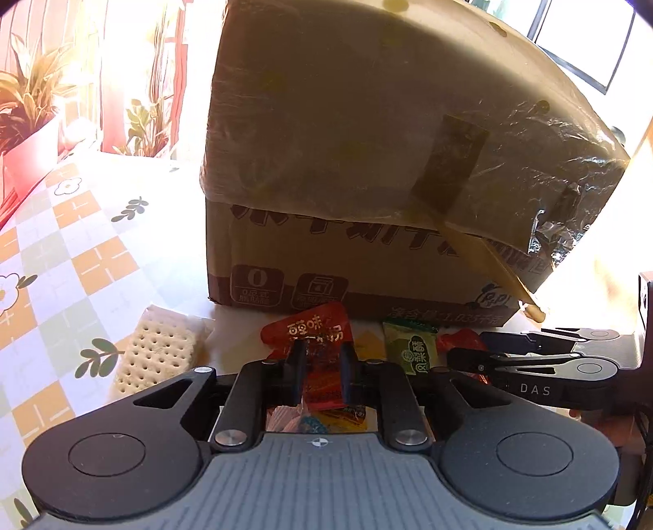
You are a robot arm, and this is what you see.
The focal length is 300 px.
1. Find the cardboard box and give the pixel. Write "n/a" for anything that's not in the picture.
x=367, y=269
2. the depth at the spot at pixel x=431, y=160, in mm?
140 millimetres.
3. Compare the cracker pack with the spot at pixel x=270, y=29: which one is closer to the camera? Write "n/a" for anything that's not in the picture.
The spot at pixel x=270, y=29.
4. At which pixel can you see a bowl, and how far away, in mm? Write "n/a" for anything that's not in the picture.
n/a
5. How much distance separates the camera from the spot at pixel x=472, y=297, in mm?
236 millimetres.
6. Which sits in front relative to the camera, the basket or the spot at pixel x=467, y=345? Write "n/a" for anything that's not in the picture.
n/a
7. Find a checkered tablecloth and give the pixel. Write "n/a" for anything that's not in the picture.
x=81, y=252
